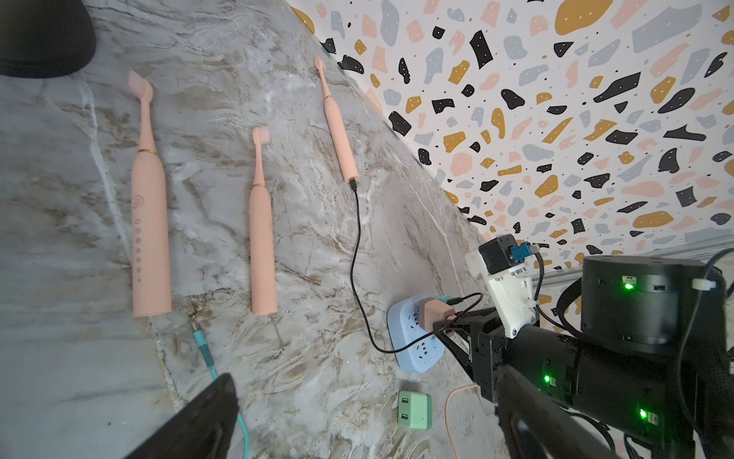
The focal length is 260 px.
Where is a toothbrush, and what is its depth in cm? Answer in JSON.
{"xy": [151, 271], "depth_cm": 20.7}
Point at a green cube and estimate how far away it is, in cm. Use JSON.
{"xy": [414, 402], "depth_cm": 35.2}
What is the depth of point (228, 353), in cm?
24.5
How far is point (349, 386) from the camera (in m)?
0.320
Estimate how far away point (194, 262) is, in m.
0.246
